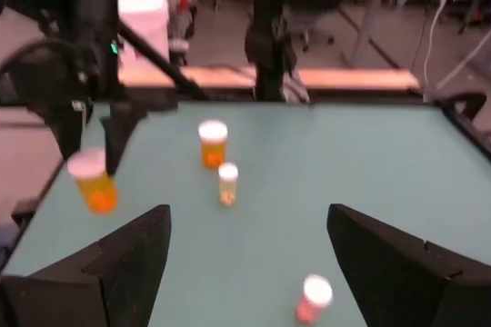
Measured across, the white cap at (86, 163) comes to 4.1cm.
